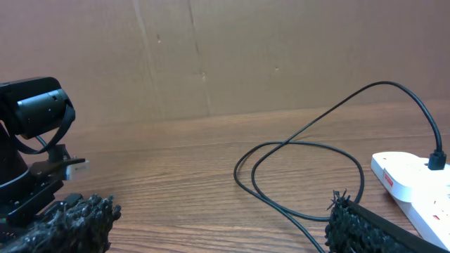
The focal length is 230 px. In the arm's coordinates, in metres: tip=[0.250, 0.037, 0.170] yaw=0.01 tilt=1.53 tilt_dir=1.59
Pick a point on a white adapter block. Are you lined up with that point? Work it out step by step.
White adapter block: pixel (418, 185)
Where the gripper would land, going straight down: below the picture
Offset right in the picture ≈ 0.201 m
Offset up in the picture ≈ 0.130 m
Picture right, in the arm's axes = (cos(yaw), sin(yaw)) = (cos(0.01), sin(0.01)) = (1.000, 0.010)
Picture up, in the arm's axes = (-sin(yaw), cos(yaw)) = (-0.010, 1.000)
Move = offset right × picture right + offset up × picture up = 0.201 × (1.000, 0.010) + 0.130 × (-0.010, 1.000) = (0.200, 0.132) m
New position = tip + move = (0.250, 0.037) + (0.200, 0.132) = (0.450, 0.169) m
Distance to move = √(0.200² + 0.132²) = 0.240 m
Lined up (within 0.02 m)? 0.240 ≥ 0.02, so no
